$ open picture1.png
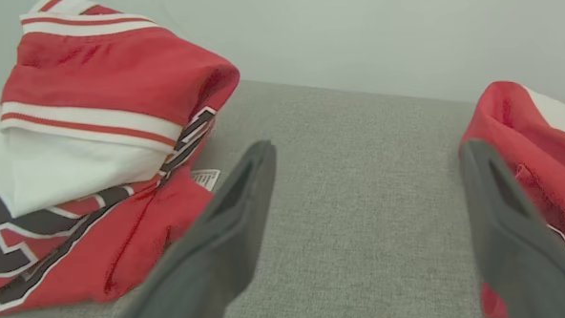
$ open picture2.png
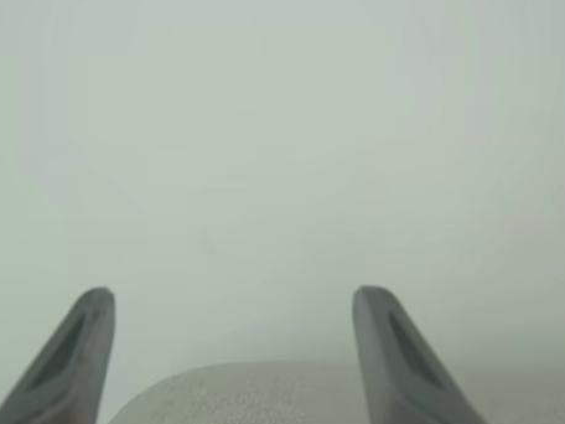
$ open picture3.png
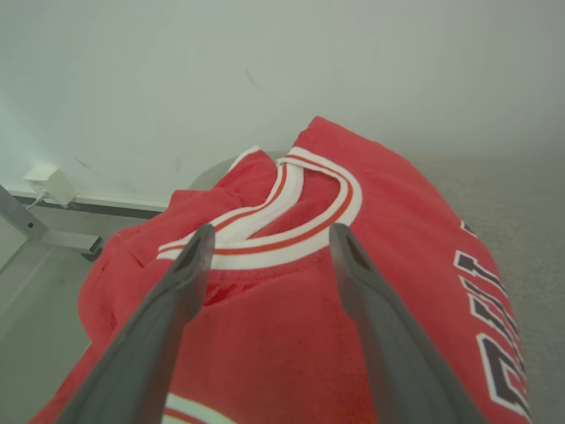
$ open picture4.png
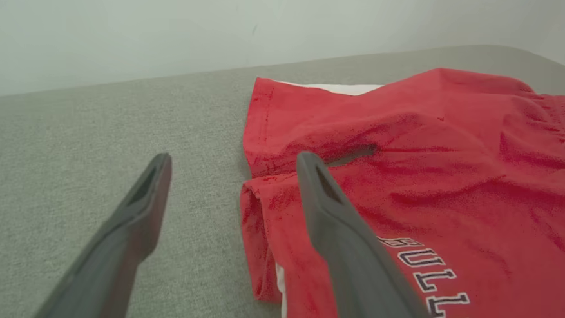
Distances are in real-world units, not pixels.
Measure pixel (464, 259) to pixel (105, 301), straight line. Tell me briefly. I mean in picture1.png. It comes to 0.194 meters.
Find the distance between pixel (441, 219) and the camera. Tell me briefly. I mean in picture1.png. Estimated at 0.286 meters.
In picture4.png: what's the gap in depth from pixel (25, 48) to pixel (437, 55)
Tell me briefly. Pixel (437, 55) is farther by 0.120 meters.
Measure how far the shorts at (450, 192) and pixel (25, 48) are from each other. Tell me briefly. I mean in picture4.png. They're about 0.526 meters apart.
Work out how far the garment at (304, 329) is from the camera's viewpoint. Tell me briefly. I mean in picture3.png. The depth is 0.112 meters.
